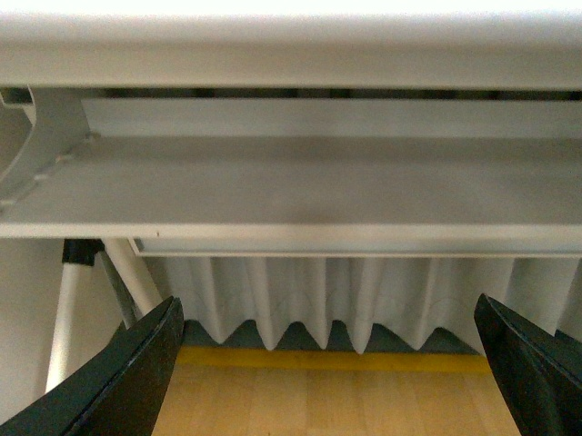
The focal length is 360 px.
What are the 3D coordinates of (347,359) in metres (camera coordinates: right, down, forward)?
(0.125, 0.299, 0.795)

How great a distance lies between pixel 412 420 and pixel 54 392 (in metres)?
0.80

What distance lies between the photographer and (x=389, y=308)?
0.84 meters

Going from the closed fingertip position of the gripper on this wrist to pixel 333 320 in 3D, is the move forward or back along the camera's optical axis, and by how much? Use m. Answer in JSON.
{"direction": "forward", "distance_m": 0.758}

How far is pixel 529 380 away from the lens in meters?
0.08

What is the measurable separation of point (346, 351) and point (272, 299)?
203mm

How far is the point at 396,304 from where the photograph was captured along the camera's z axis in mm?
830

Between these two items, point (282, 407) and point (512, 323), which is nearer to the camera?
point (512, 323)

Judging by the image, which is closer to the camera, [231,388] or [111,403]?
[111,403]

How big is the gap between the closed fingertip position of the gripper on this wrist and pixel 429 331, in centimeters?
78.3

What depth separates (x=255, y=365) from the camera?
0.79 m

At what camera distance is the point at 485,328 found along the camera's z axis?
3.71 inches

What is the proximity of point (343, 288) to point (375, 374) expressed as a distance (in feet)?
0.64

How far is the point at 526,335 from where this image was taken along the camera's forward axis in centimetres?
8.0

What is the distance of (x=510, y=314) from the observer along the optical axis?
0.09m

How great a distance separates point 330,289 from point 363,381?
0.21 m

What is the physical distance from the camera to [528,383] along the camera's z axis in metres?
0.08

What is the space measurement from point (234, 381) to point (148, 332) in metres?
0.77

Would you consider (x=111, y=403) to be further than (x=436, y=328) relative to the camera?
No

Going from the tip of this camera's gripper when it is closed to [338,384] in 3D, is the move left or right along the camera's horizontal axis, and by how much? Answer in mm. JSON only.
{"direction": "right", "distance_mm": 93}

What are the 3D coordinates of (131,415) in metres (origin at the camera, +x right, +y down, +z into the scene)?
(-0.033, 0.040, 0.075)

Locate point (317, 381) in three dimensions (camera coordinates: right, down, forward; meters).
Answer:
(0.058, 0.337, 0.771)

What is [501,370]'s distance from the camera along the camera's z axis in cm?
8.8

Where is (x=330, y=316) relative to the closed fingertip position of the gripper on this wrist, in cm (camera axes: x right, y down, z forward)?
(8.3, 19.5, 73.8)

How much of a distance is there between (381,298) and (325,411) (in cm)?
26.9
